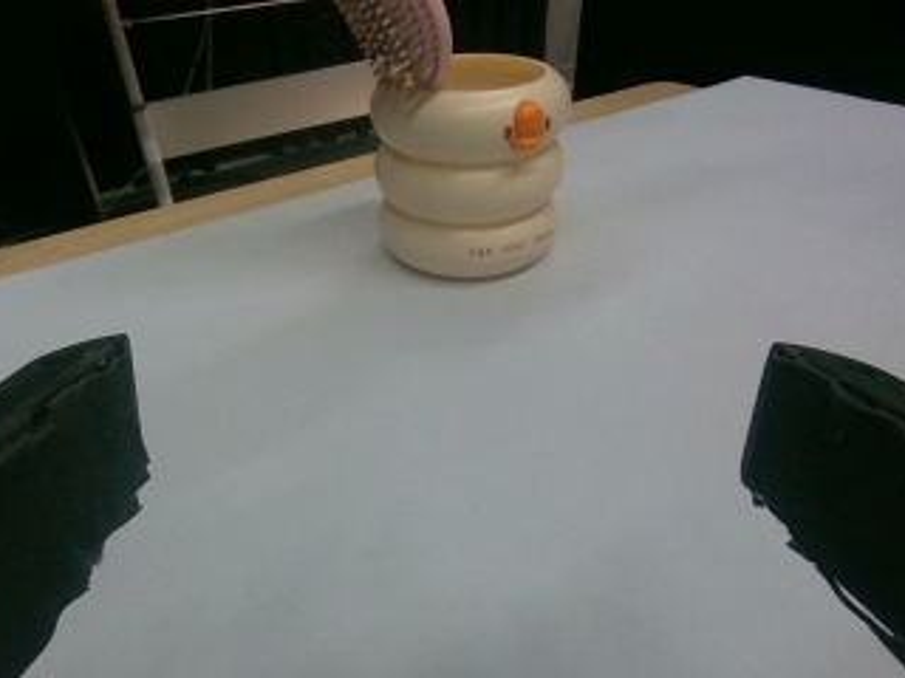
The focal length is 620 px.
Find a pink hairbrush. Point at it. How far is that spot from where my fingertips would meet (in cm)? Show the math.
Where the fingertips would meet: pixel (436, 380), depth ~ 11.4 cm
Pink hairbrush: pixel (408, 63), depth ~ 27.5 cm
Ahead = object depth - fingertip depth = 27.5 - 11.4 = 16.1 cm
Right of the fingertips ~ 0.1 cm
Down from the fingertips ~ -13.2 cm
Straight-line distance = sqrt(ahead**2 + right**2 + down**2) = sqrt(16.1**2 + 0.1**2 + (-13.2)**2) = 20.8 cm
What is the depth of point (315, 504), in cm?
22.1
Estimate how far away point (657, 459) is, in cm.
22.8
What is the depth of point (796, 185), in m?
0.410
